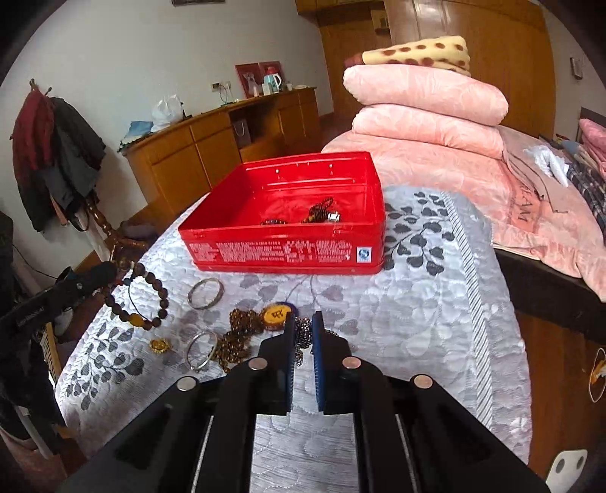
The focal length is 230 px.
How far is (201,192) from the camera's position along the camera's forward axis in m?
1.61

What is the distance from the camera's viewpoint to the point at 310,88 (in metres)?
2.25

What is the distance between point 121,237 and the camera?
4.081ft

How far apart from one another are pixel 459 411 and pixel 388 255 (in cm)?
23.5

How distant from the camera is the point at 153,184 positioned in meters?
1.31

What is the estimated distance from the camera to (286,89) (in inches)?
81.00

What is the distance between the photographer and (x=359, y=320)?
0.690 feet

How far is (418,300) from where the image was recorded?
0.696ft

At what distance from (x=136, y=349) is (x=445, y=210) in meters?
0.48

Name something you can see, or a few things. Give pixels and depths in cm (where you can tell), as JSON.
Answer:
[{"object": "yellow pendant", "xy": [277, 317], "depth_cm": 22.1}, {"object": "gold brooch", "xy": [159, 345], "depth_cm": 21.2}, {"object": "brown bead necklace", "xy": [239, 339]}, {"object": "dark sparkly chain", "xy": [301, 343]}, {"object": "open red tin", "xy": [280, 254], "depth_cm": 25.1}]

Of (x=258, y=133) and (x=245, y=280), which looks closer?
(x=245, y=280)

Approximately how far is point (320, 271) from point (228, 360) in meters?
0.14

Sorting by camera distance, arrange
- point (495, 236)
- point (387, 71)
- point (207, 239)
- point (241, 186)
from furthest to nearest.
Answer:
point (387, 71), point (495, 236), point (241, 186), point (207, 239)

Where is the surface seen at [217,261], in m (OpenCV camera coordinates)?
(-0.106, 0.003, 0.278)

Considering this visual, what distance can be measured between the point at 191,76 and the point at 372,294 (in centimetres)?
241.8

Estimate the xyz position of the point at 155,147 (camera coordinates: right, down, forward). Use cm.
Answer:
(-97.1, -73.0, 118.1)

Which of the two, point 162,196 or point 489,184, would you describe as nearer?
point 489,184

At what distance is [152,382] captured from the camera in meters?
0.18
